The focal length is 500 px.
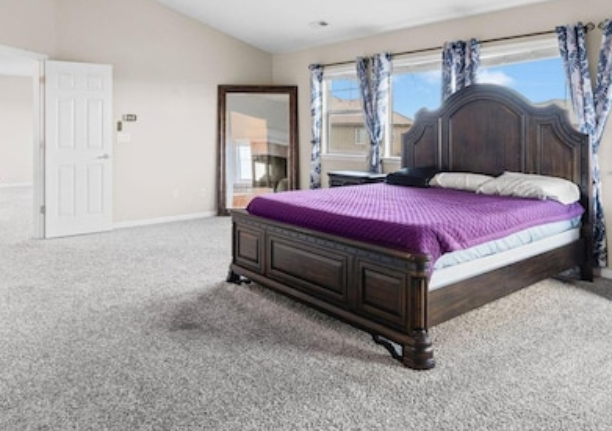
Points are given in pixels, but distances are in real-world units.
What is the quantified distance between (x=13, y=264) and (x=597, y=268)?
5527 millimetres

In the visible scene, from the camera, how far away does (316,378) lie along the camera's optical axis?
8.77 feet

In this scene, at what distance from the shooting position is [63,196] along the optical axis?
645cm

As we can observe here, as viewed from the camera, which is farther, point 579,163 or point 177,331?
point 579,163

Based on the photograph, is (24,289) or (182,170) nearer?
(24,289)

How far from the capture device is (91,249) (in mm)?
5772

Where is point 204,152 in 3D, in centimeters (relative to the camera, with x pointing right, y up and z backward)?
(-154, 99, -777)

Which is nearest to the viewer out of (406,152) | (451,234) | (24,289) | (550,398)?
(550,398)

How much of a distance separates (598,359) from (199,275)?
3.25 metres

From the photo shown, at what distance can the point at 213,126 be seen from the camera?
781 centimetres

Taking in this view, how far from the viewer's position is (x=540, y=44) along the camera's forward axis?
4.50 metres

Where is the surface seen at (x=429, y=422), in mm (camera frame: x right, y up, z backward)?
(550, -896, -2229)

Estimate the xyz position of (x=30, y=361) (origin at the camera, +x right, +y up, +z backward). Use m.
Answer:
(-1.50, -0.78, -3.02)

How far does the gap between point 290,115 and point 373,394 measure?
5.79 m

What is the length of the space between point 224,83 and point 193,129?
2.88ft

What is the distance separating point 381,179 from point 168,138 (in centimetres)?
334

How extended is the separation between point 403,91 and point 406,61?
417 millimetres

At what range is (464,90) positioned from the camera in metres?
4.90

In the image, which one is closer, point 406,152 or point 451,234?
point 451,234

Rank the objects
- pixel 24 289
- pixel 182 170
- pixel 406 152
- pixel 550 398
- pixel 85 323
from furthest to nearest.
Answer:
1. pixel 182 170
2. pixel 406 152
3. pixel 24 289
4. pixel 85 323
5. pixel 550 398

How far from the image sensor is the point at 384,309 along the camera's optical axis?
2936 millimetres

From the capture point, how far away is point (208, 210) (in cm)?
792

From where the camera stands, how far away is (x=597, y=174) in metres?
4.09
